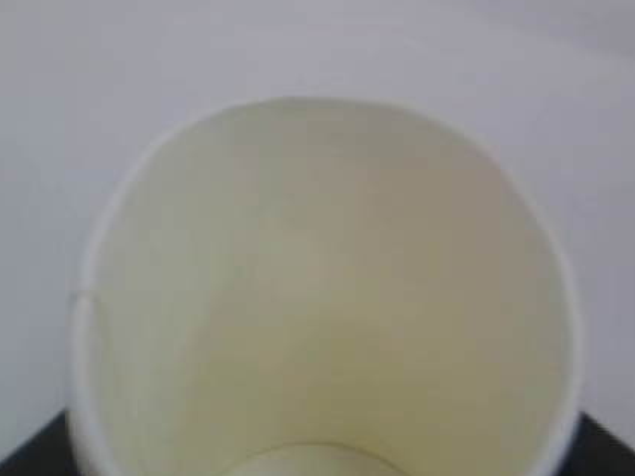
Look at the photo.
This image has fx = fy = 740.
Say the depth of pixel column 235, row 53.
30.3 centimeters.
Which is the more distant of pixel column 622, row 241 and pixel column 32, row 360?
Pixel column 622, row 241.
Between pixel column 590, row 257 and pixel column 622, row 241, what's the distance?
1.4 centimeters.
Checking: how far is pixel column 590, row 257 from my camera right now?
21.1 centimeters.
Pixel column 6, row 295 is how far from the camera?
19.1 centimeters.
